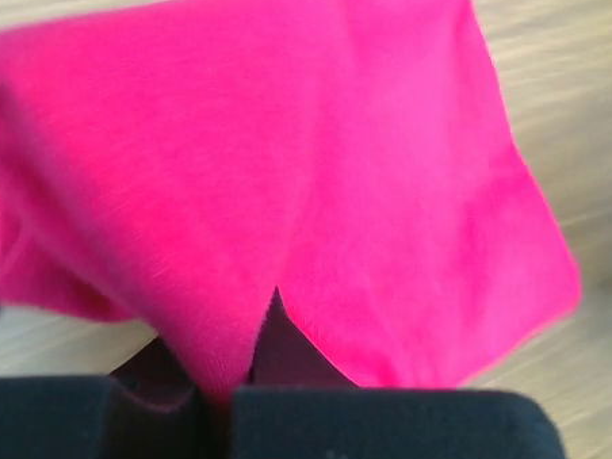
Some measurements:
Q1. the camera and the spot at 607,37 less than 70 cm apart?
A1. yes

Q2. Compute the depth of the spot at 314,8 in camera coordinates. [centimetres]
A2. 21.4 cm

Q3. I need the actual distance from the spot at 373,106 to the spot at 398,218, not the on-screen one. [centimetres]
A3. 5.3 cm

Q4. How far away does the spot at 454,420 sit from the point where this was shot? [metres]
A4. 0.033 m

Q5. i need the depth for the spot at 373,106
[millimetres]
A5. 239 mm

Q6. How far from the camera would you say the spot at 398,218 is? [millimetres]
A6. 249 mm

